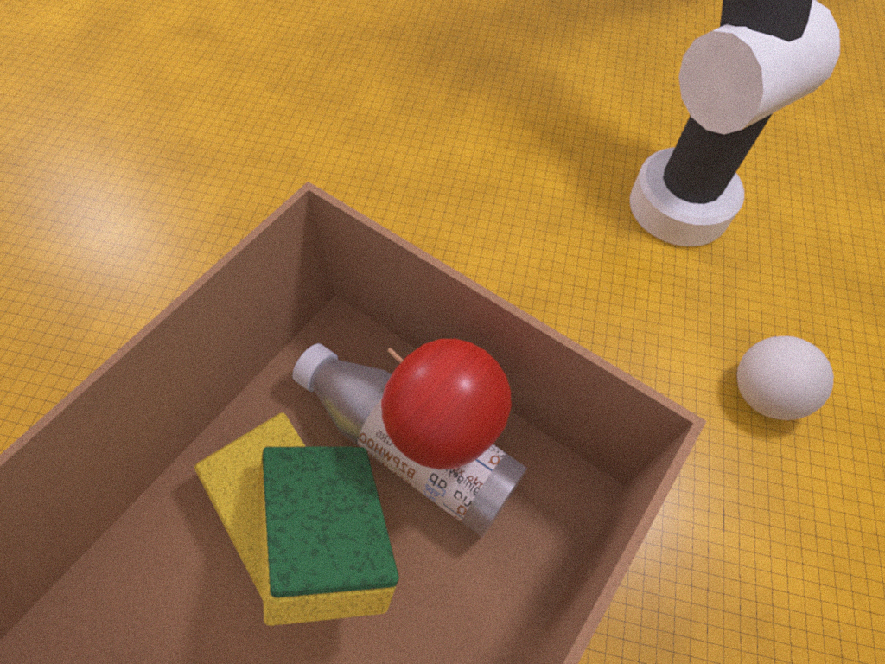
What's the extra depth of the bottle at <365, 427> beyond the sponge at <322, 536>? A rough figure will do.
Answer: 6 centimetres
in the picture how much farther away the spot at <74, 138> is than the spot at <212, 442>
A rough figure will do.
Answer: 14 centimetres
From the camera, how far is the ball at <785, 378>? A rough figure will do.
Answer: 38 centimetres
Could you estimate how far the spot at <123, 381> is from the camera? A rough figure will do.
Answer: 31 centimetres
